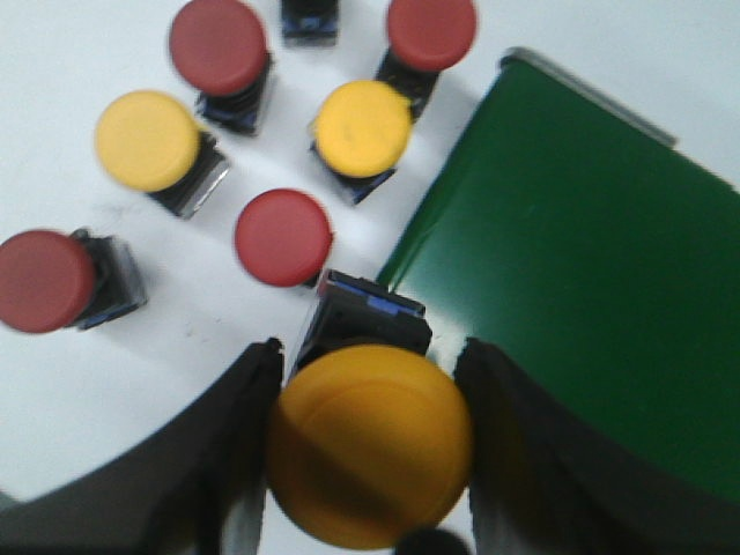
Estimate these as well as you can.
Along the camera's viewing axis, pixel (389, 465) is 10.2 centimeters out.
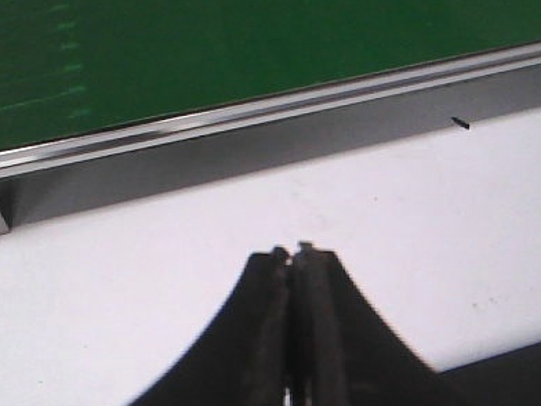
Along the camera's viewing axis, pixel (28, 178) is 39.3 centimeters out.
